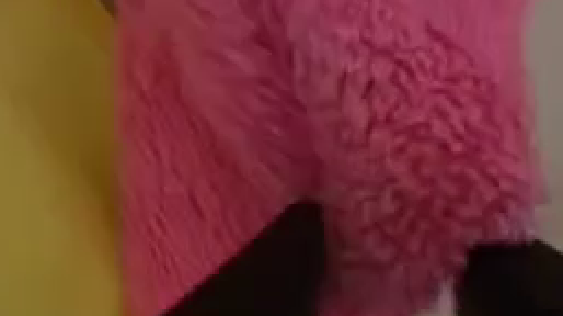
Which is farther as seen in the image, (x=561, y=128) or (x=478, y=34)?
(x=561, y=128)

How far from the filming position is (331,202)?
100mm

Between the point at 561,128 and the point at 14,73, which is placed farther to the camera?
the point at 561,128

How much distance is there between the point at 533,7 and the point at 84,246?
121mm

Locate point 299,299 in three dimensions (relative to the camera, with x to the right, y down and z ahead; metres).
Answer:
(0.002, 0.015, 0.074)

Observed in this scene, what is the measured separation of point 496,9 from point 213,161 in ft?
0.167

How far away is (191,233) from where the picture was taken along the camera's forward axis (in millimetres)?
118

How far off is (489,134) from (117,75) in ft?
0.208

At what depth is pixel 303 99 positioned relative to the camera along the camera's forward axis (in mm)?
103

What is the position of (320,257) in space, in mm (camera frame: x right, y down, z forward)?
(5, 13, 92)

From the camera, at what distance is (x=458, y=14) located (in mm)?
105

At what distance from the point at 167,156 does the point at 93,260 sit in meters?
0.030

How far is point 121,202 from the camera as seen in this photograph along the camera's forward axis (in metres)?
0.130

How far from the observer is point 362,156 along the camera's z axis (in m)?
0.096

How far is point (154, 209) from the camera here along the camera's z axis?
0.120 metres

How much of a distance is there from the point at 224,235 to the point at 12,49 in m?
0.045

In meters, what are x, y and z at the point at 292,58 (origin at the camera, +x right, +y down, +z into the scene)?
(0.002, -0.015, 0.104)

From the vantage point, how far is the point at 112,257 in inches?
5.39

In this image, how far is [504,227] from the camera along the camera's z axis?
9.0 centimetres

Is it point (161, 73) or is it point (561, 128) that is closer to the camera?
point (161, 73)

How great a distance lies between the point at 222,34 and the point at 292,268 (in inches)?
1.75
